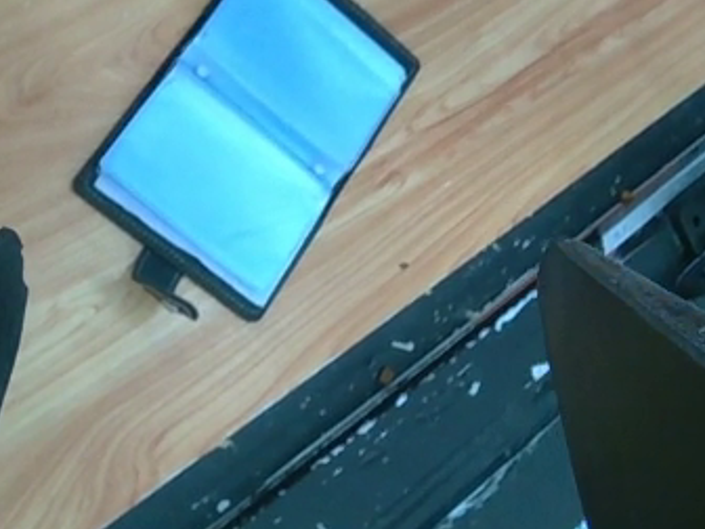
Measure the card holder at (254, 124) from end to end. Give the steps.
Real size ≈ 16.9 cm
Edge pixels: (142, 281), (354, 2)
Size in pixels = √((354 - 142)² + (281 - 2)²) = 350 px
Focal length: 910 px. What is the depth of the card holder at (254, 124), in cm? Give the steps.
Depth = focal length · real size / size in pixels = 910 · 16.9 / 350 = 43.9 cm
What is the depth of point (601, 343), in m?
0.121
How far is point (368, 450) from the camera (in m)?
0.433
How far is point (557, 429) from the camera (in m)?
0.477
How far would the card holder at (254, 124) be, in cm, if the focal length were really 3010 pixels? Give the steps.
Depth = focal length · real size / size in pixels = 3010 · 16.9 / 350 = 145.3 cm
